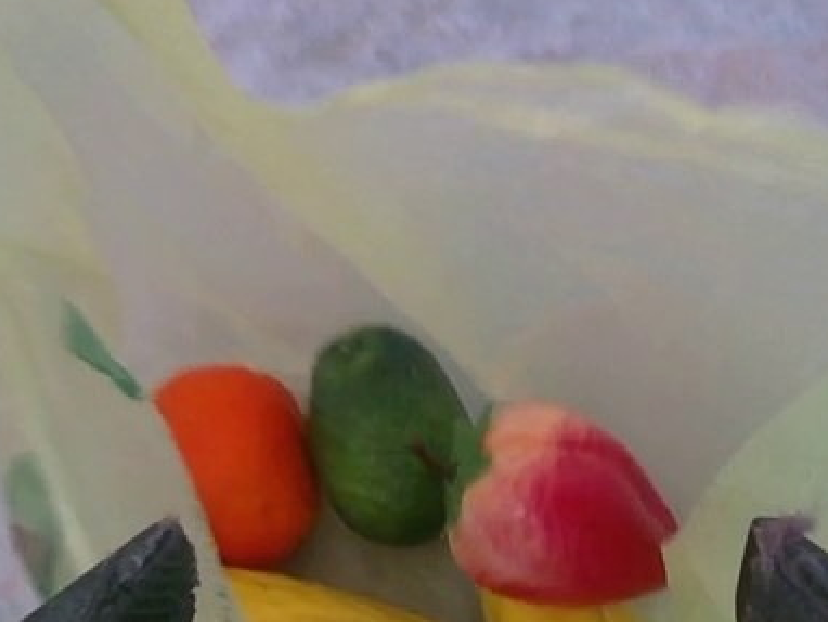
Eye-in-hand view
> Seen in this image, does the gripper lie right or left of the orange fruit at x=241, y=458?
right
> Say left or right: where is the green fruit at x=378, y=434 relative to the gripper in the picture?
left
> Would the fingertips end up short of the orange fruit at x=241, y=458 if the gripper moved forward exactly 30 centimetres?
no
